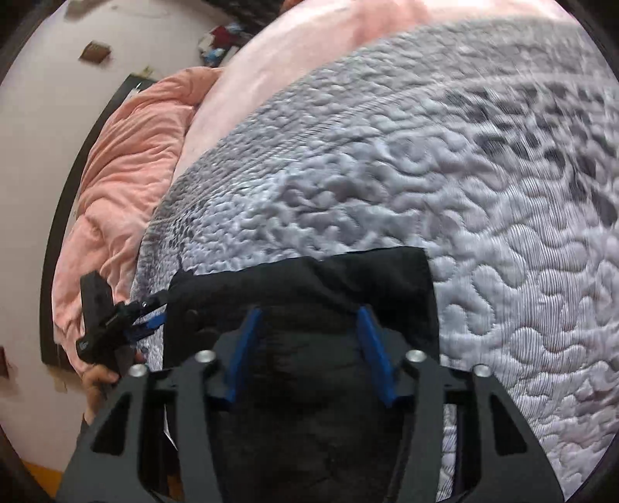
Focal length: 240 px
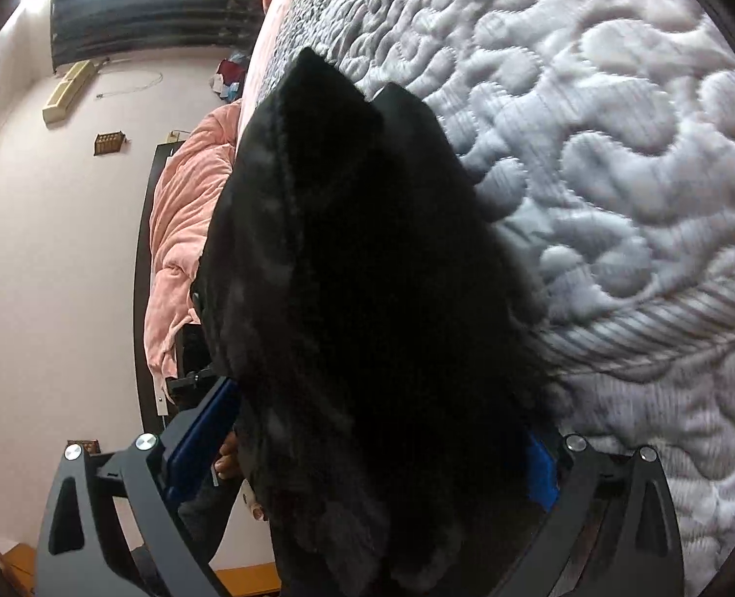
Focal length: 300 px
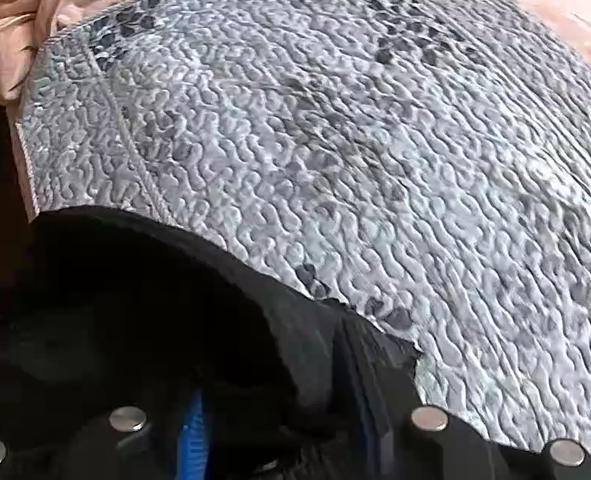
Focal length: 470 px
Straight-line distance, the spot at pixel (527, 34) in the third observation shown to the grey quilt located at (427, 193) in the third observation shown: 0.336 m.
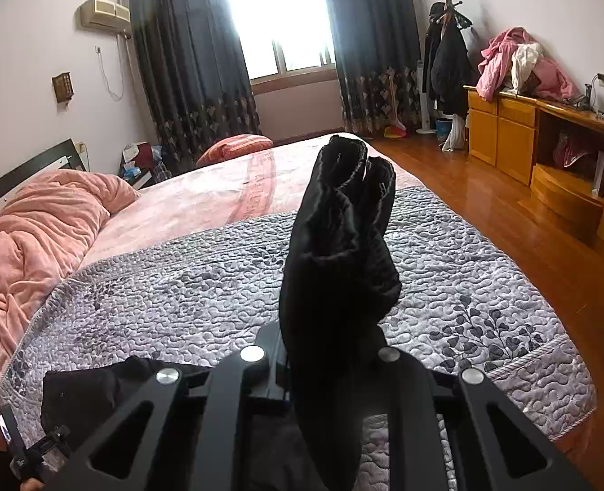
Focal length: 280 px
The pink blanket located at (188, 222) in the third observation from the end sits 1.031 m from the camera.
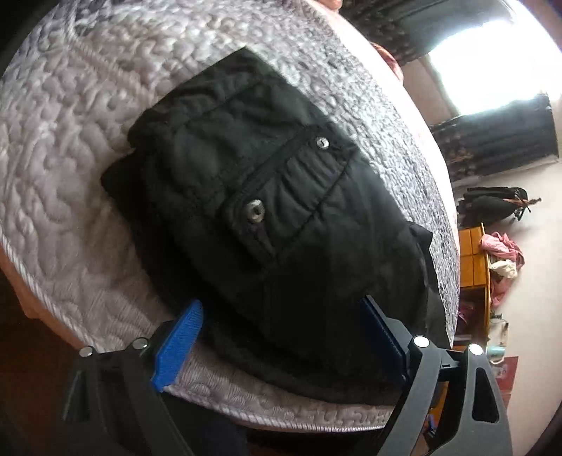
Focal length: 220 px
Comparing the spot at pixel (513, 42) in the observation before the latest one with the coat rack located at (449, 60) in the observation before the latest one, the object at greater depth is the coat rack located at (449, 60) in the observation before the latest one.
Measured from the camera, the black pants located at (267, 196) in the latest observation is 0.113 m away.
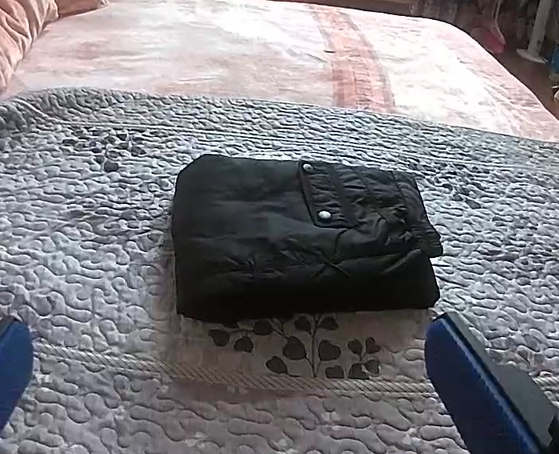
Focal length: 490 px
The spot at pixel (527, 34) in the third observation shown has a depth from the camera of 0.584 m.
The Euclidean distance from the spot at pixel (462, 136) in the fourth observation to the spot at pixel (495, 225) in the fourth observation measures 1.359 m.
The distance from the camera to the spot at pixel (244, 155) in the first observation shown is 0.361 m.
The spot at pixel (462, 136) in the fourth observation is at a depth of 2.191 m.
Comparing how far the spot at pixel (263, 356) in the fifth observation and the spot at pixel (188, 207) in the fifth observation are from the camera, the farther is the spot at pixel (263, 356) in the fifth observation.
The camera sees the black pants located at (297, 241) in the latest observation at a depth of 0.535 m.
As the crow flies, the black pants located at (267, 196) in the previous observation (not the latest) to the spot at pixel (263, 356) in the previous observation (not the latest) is 0.112 m.
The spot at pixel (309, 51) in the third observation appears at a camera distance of 0.584 m.
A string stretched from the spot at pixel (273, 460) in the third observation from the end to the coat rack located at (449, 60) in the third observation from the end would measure 2.656 m.
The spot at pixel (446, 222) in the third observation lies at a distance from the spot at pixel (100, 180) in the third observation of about 0.418 m.
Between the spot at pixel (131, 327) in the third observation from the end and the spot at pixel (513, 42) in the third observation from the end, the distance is 2.572 m.
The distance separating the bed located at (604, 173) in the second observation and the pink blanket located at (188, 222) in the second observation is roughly 1.278 m.
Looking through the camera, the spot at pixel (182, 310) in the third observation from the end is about 0.562 m away.
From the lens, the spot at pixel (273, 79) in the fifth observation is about 0.126 m away.
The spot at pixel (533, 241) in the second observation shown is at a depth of 0.112 m.
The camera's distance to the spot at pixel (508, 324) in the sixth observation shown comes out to 0.582 m.
